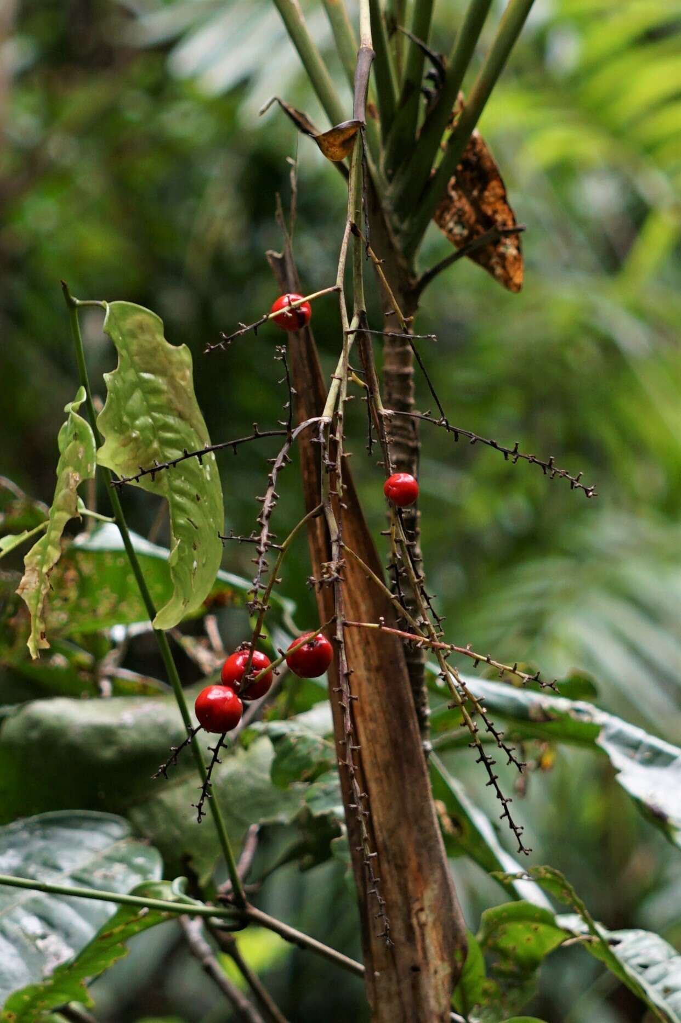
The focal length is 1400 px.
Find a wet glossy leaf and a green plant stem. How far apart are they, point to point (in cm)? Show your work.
Wet glossy leaf: pixel (165, 437), depth ≈ 46.3 cm
Green plant stem: pixel (149, 605), depth ≈ 48.8 cm
Difference in the image plane ≈ 5.8 cm
Depth difference = 48.8 − 46.3 = 2.5 cm
Total distance = √(difference in the image plane² + depth difference²) = √(5.8² + 2.5²) = 6.3 cm
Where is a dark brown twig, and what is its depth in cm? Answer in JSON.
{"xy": [502, 449], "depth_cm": 43.1}
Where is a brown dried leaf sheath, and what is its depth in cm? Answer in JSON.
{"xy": [483, 215], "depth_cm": 56.3}
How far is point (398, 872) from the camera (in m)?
0.461
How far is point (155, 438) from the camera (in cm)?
46.2
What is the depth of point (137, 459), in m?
0.460
